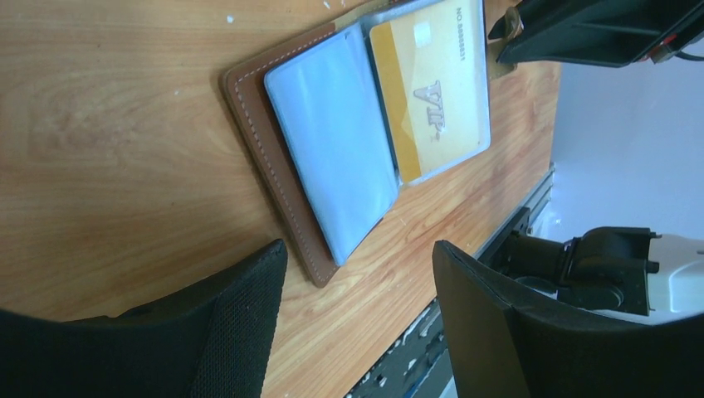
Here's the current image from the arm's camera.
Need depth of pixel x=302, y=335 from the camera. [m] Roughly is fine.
0.17 metres
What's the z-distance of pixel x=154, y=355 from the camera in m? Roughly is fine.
0.06 metres
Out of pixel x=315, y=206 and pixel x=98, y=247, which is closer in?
pixel x=98, y=247
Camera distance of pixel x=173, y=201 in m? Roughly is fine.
0.11 metres
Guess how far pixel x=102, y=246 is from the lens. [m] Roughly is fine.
0.10 metres
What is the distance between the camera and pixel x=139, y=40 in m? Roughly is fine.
0.10 metres
